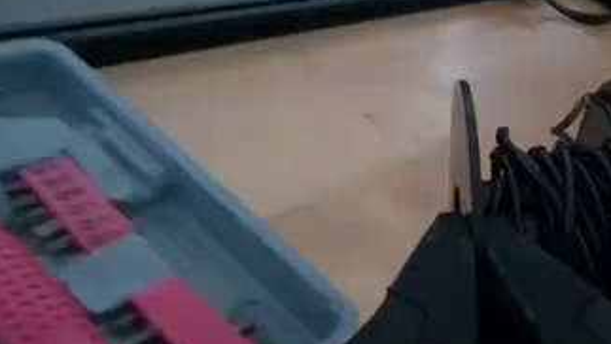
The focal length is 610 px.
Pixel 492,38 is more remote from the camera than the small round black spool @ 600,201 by 350 millimetres.
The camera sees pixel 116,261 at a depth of 218 millimetres.
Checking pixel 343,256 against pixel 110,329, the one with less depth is pixel 110,329.
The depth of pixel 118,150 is 260 millimetres.
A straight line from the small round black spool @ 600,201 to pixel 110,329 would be 150 millimetres long.
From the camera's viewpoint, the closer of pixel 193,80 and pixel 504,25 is pixel 193,80.
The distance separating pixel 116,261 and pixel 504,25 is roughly 396 millimetres.
